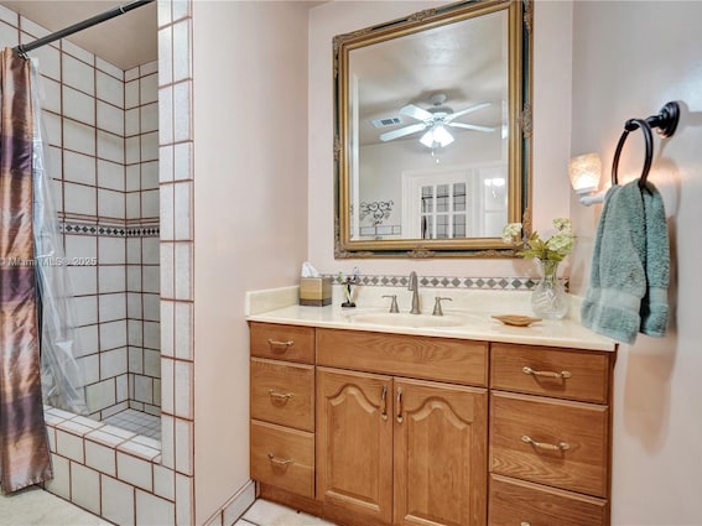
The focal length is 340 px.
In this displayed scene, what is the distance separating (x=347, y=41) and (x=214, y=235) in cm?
133

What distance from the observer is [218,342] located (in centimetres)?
127

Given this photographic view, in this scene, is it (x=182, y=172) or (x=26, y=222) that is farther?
(x=26, y=222)

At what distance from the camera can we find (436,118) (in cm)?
167

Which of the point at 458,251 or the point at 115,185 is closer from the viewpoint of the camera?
the point at 458,251

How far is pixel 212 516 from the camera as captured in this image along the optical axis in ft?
4.09

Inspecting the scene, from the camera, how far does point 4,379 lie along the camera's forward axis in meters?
1.32

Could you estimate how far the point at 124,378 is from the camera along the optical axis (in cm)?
209

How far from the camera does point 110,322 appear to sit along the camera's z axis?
6.63 feet

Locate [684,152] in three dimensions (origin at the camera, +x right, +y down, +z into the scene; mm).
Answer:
(653, -217, 704)

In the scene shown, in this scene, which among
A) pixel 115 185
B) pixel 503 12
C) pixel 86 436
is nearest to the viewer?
pixel 86 436

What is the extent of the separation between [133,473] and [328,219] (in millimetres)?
1406

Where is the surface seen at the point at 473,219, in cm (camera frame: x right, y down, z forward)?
(57, -20, 163)

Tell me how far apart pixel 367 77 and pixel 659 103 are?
4.32ft

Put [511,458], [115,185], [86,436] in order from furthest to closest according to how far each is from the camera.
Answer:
1. [115,185]
2. [86,436]
3. [511,458]

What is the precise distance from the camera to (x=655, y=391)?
786 mm

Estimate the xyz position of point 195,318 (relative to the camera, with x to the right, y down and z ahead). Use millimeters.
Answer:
(-546, 194, 1161)

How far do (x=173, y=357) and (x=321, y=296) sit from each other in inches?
29.2

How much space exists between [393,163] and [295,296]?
33.6 inches

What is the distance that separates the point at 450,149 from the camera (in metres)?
1.66

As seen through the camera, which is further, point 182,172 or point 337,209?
point 337,209

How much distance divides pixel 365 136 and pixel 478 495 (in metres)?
1.62

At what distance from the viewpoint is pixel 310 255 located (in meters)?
1.94
